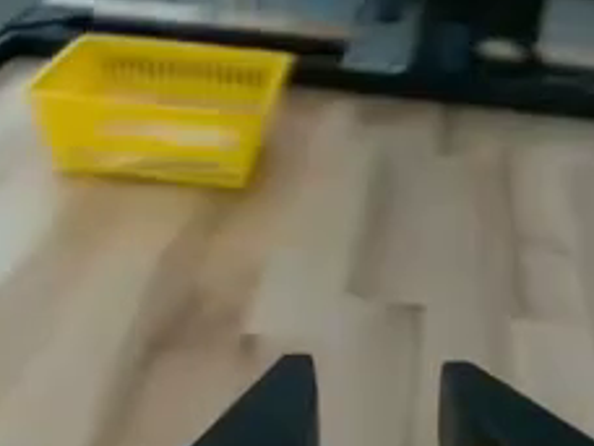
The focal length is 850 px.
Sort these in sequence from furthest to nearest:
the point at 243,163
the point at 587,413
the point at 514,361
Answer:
the point at 243,163, the point at 514,361, the point at 587,413

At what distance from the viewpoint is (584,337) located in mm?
424

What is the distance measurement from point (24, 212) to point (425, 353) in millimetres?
253

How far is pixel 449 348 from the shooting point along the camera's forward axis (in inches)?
16.17

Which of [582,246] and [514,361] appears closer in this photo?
[514,361]

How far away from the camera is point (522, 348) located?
41.3 centimetres

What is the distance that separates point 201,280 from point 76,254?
73mm

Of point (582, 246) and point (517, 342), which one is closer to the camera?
point (517, 342)

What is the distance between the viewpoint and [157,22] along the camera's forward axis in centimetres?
77.0

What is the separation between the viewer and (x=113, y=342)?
15.89 inches

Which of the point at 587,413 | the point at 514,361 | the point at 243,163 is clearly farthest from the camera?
the point at 243,163

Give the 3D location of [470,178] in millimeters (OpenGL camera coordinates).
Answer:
(116, 29, -567)

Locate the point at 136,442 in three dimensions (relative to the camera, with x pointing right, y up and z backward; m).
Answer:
(-0.066, -0.091, -0.348)

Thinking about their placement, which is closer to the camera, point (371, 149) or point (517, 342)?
point (517, 342)

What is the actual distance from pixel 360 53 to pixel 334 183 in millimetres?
192

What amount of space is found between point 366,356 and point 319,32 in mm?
414

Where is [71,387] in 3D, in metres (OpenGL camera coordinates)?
(-0.100, -0.073, -0.375)

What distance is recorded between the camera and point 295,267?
46.7 cm

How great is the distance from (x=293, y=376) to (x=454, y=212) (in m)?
0.438

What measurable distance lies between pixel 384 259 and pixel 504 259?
0.070 m

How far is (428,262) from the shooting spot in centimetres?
47.8

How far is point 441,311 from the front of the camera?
436mm

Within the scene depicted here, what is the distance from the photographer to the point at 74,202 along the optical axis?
1.700 feet
